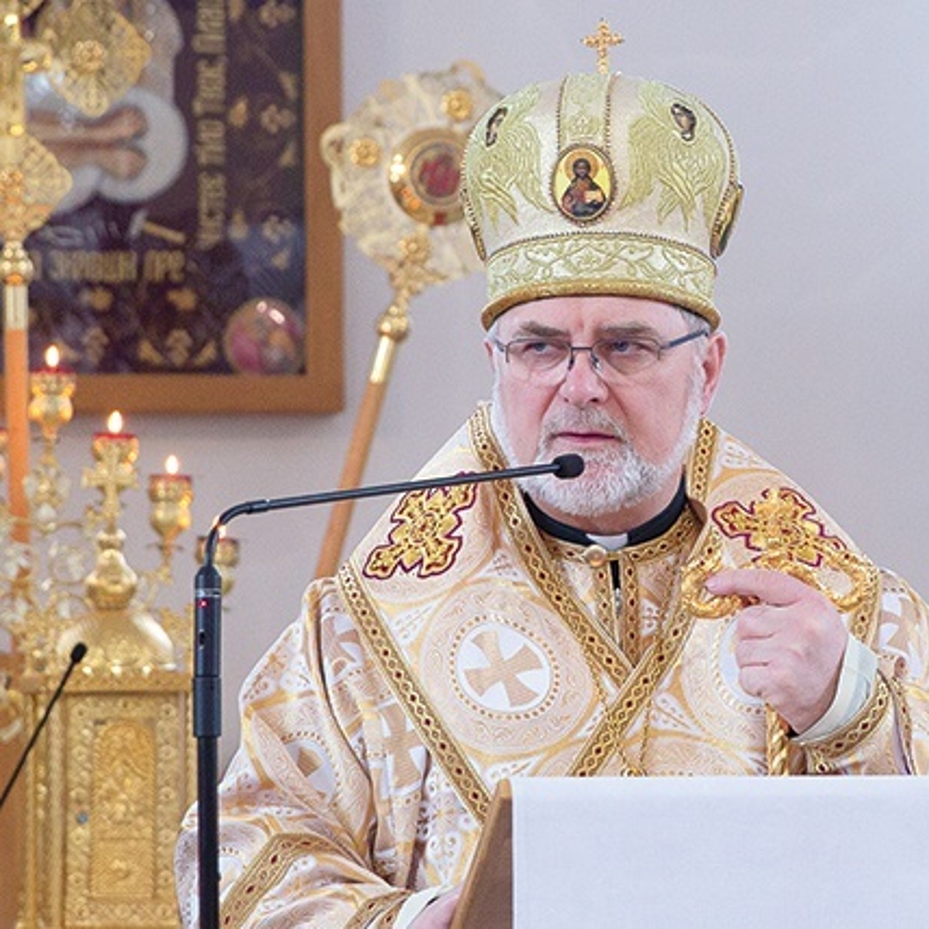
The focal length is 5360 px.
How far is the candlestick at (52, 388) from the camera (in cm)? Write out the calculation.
Edge pixels: (55, 345), (49, 444)
Real size ≈ 21.5 cm
Size in pixels = √((55 − 49)² + (444 − 345)²) = 99 px
Distance from the camera = focal length × real size ÷ size in pixels = 5360 × 21.5 ÷ 99 = 1164.0 cm
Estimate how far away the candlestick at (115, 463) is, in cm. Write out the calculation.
Edge pixels: (120, 413), (93, 528)
Real size ≈ 25.5 cm
Size in pixels = √((120 − 93)² + (528 − 413)²) = 118 px
Distance from the camera = focal length × real size ÷ size in pixels = 5360 × 25.5 ÷ 118 = 1158.3 cm
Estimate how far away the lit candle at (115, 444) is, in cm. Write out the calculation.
Edge pixels: (114, 410), (114, 470)
Real size ≈ 12.8 cm
Size in pixels = 470 − 410 = 60 px
Distance from the camera = focal length × real size ÷ size in pixels = 5360 × 12.8 ÷ 60 = 1143.5 cm
